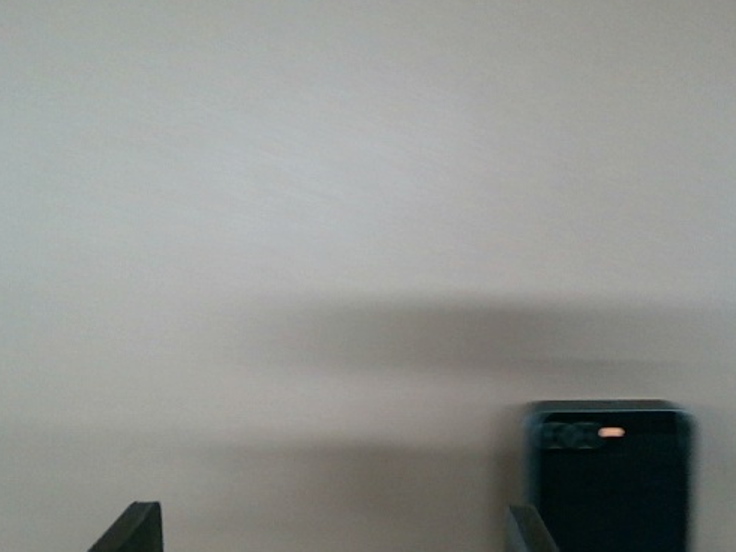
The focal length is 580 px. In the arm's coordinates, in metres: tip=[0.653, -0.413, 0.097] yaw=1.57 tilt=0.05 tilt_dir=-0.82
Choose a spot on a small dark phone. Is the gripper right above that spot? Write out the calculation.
Small dark phone: at (609, 462)
Where the gripper would land: (358, 406)
Error right in the picture ~ 0.107 m
Error up in the picture ~ -0.019 m
Picture right, in the arm's axes = (cos(yaw), sin(yaw)) = (cos(1.57), sin(1.57)) = (0.001, 1.000)
Picture up, in the arm's axes = (-sin(yaw), cos(yaw)) = (-1.000, 0.001)
Move = error right * picture right + error up * picture up = 0.107 * (0.001, 1.000) + (-0.019) * (-1.000, 0.001) = (0.019, 0.107) m
Goal = tip + move = (0.653, -0.413) + (0.019, 0.107) = (0.672, -0.306) m
Distance to move = sqrt(0.019**2 + 0.107**2) = 0.109 m
Lined up (within 0.02 m)? 0.109 >= 0.02, so no
